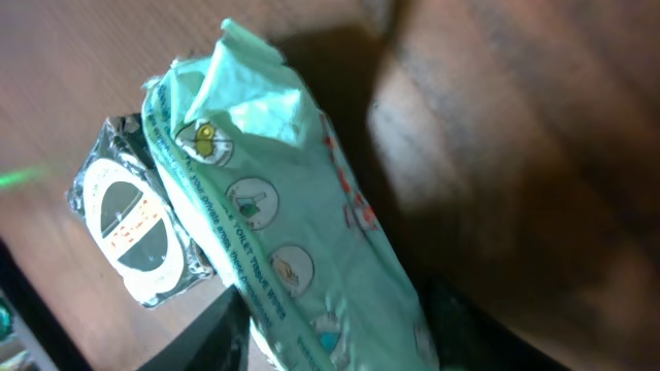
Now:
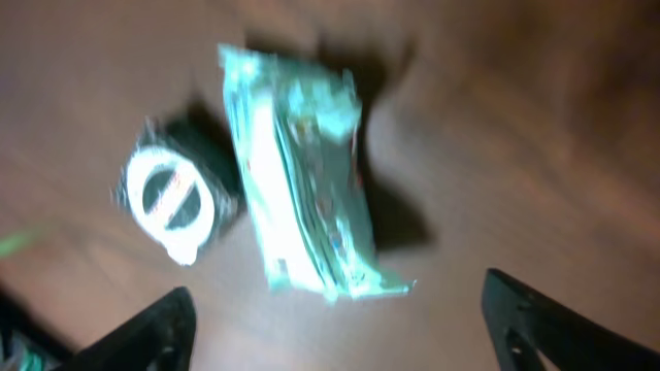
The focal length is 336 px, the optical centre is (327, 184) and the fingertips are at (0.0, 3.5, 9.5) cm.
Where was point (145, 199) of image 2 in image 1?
[103, 219]
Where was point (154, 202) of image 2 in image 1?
[112, 226]
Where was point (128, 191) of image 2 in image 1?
[84, 202]
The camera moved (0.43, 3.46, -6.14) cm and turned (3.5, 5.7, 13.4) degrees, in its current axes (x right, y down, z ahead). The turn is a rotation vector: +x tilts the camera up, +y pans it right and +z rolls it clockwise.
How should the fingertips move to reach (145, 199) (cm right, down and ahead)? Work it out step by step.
Same point in image 1: (103, 219)
Lens distortion: small
Without the rotation = (103, 219) rotated by (-3.5, -5.7, -13.4) degrees = (66, 303)
Shift in y = 303 - 199 = 104 px
Pixels from centre = 303 - 184 = 119 px
Depth = (focal length × move down - pixels from centre × move ahead) / shift = (336 × 3.46 - 119 × (-6.14)) / 104 = (1162.56 - (-730.66)) / 104 = 1893.22 / 104 = 18.2 cm
Right of the camera = (x - centre x) × depth / focal length = (145 - 327) × 18.2 / 336 = -9.9 cm
Down from the camera = (y - centre y) × depth / focal length = (199 - 184) × 18.2 / 336 = 0.8 cm
From the fingertips = (right, down, depth) - fingertips = (-9.9, 0.8, 18.2) - (0.0, 3.5, 9.5) = (-9.9, -2.7, 8.7) cm
Between the fingers? no
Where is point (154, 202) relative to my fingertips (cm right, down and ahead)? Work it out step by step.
Same point in image 1: (112, 226)
Lens distortion: small
Without the rotation = (112, 226) rotated by (-3.5, -5.7, -13.4) degrees = (78, 308)
Shift in y = 308 - 202 = 106 px
Pixels from centre = 308 - 184 = 124 px
Depth = (focal length × move down - pixels from centre × move ahead) / shift = (336 × 3.46 - 124 × (-6.14)) / 106 = (1162.56 - (-761.36)) / 106 = 1923.92 / 106 = 18.2 cm
Right of the camera = (x - centre x) × depth / focal length = (154 - 327) × 18.2 / 336 = -9.4 cm
Down from the camera = (y - centre y) × depth / focal length = (202 - 184) × 18.2 / 336 = 1.0 cm
From the fingertips = (right, down, depth) - fingertips = (-9.4, 1.0, 18.2) - (0.0, 3.5, 9.5) = (-9.4, -2.5, 8.7) cm
Between the fingers? no
